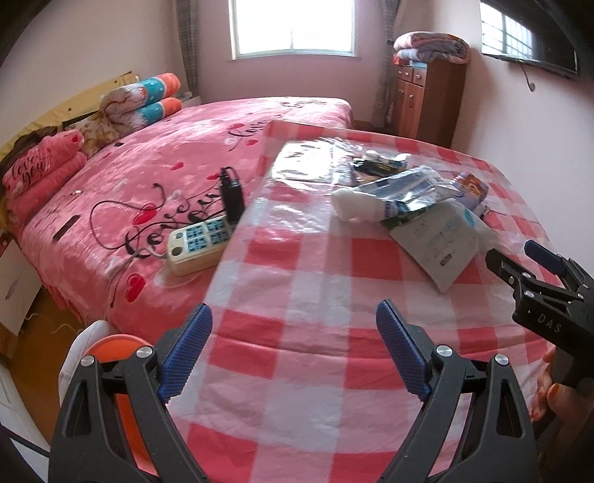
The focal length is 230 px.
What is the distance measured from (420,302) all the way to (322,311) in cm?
10.0

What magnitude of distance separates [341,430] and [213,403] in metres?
0.101

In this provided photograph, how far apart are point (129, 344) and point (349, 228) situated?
340 mm

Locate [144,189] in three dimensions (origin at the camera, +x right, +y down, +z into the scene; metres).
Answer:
(-0.469, -0.168, 0.591)

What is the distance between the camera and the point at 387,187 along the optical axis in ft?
0.901

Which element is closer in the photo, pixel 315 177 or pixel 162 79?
pixel 315 177

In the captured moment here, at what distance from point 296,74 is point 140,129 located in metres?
1.740

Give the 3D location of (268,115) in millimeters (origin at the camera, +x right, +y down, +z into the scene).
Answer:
(-128, -643, 1019)

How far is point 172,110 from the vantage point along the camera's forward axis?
150.9 cm

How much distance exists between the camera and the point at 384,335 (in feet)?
0.321

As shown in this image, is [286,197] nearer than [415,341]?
No

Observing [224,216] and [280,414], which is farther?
[224,216]

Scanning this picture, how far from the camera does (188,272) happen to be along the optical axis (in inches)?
13.34

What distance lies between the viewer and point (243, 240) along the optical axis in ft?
0.847

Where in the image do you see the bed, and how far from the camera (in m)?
(167, 156), 0.749 m

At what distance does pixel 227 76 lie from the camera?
213.0 centimetres

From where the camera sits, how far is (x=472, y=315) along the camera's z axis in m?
0.175

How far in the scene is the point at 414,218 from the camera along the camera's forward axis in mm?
245
